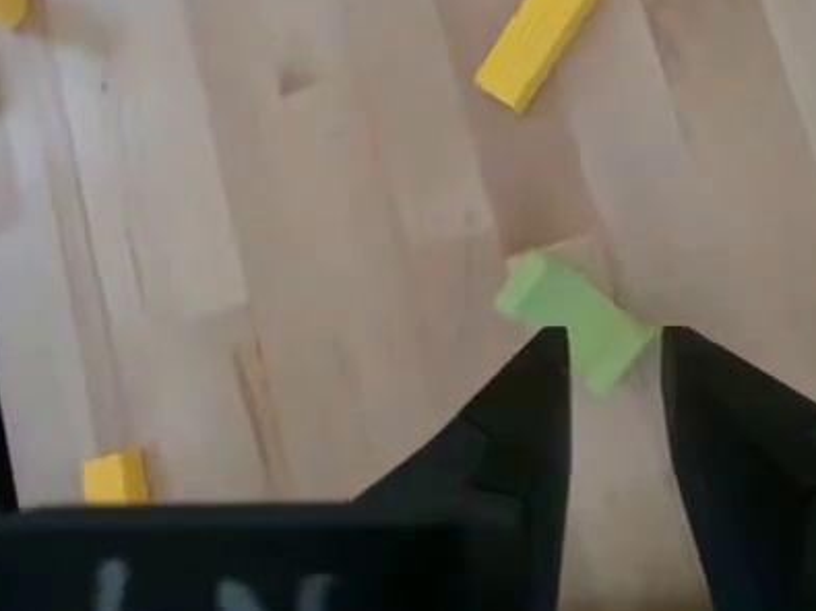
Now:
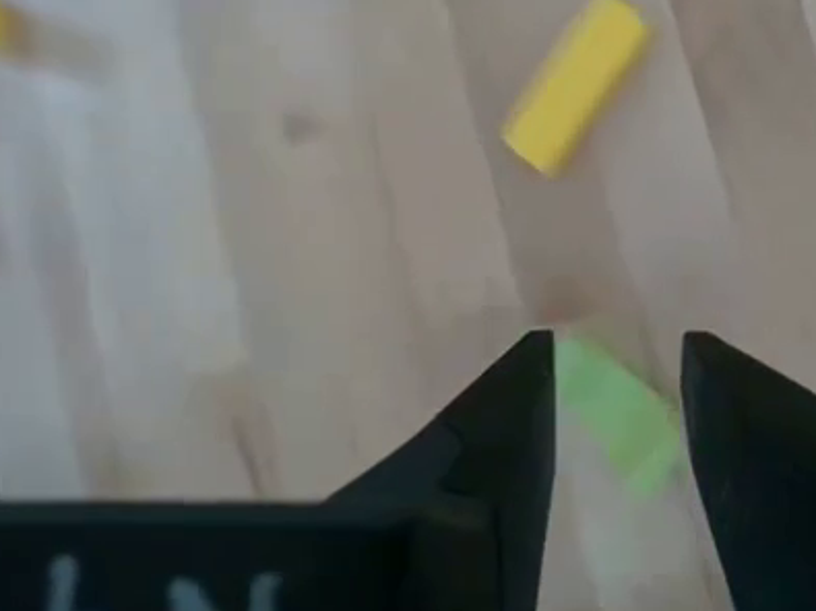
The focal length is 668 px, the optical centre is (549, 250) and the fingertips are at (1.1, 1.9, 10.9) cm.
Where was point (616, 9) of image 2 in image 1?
out of view
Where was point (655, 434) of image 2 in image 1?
[615, 338]
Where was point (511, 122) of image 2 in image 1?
[485, 67]
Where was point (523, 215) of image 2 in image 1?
[496, 149]
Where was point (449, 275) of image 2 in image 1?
[429, 207]
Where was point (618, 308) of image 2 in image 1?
[583, 231]
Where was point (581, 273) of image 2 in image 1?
[549, 200]
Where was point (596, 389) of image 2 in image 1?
[562, 303]
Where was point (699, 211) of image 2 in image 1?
[655, 138]
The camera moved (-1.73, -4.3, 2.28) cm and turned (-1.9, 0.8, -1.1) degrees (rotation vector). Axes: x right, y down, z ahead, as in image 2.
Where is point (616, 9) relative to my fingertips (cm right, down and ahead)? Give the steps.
Same point in image 1: out of view, so can't triangulate
Depth by eye ≈ 26.7 cm
Right of the camera = (x - centre x) · depth / focal length = (616 - 549) · 26.7 / 668 = 2.7 cm
Down from the camera = (y - centre y) · depth / focal length = (9 - 250) · 26.7 / 668 = -9.6 cm
From the fingertips = (right, down, depth) - fingertips = (2.7, -9.6, 26.7) - (1.1, 1.9, 10.9) = (1.6, -11.5, 15.8) cm
Would the fingertips close on that exact spot? no
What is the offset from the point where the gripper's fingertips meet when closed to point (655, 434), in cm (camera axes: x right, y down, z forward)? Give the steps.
Same point in image 1: (615, 338)
Lens distortion: small
Corrected for the turn = (615, 338) rotated by (1.9, -0.8, 1.1) degrees = (604, 317)
Disparity in y = 317 - 434 = -117 px
Pixels from centre = 317 - 250 = 67 px
Depth = (focal length · move down - pixels from centre · move ahead) / disparity = (668 · (-4.3) - 67 · 2.28) / (-117) = (-2872.4 - 152.76) / (-117) = -3025.16 / (-117) = 25.9 cm
Right of the camera = (x - centre x) · depth / focal length = (655 - 549) · 25.9 / 668 = 4.1 cm
Down from the camera = (y - centre y) · depth / focal length = (434 - 250) · 25.9 / 668 = 7.1 cm
From the fingertips = (right, down, depth) - fingertips = (4.1, 7.1, 25.9) - (1.1, 1.9, 10.9) = (3.0, 5.2, 15.0) cm
Would the fingertips close on that exact spot? no
